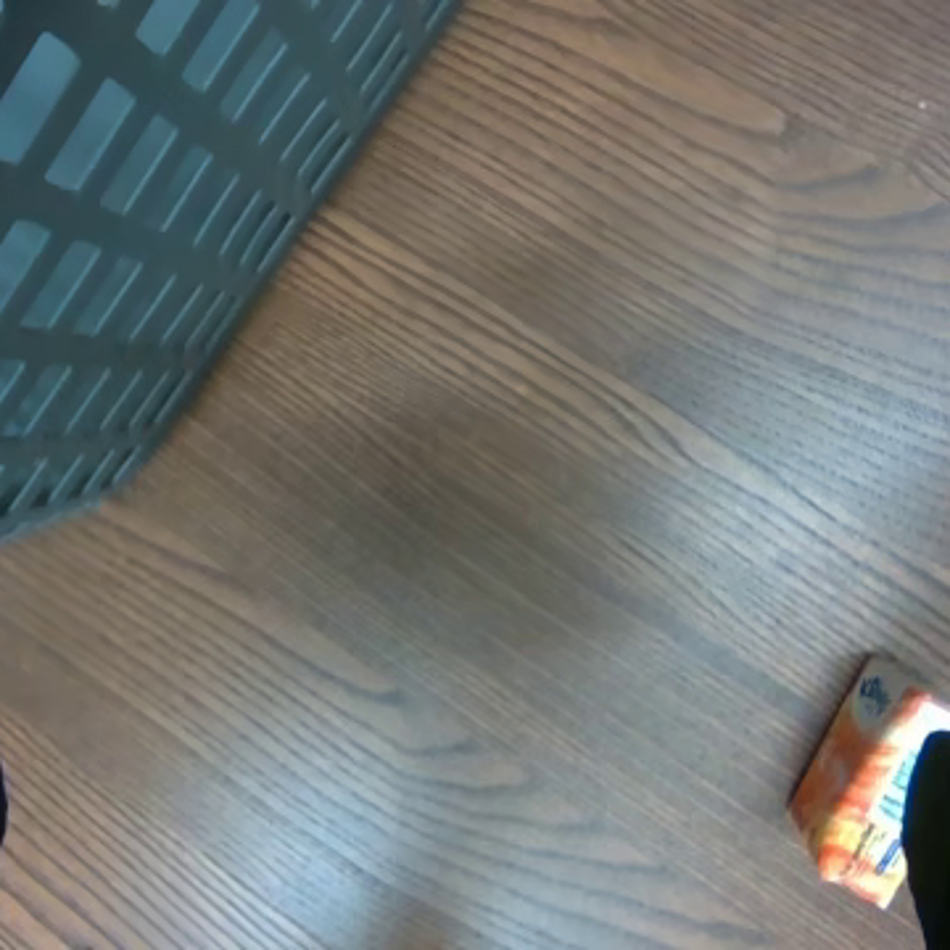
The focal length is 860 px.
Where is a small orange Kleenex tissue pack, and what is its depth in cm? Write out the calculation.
Position in the image: (851, 792)
Edges: (823, 876), (930, 694)
Size in the image = sqrt((930 - 823)^2 + (876 - 694)^2) = 211 px
Physical size: about 7.5 cm
Distance from the camera = focal length * physical size / size in the image = 860 * 7.5 / 211 = 30.6 cm
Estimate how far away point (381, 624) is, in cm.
37.3
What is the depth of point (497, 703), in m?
0.365
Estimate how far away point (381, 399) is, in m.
0.369
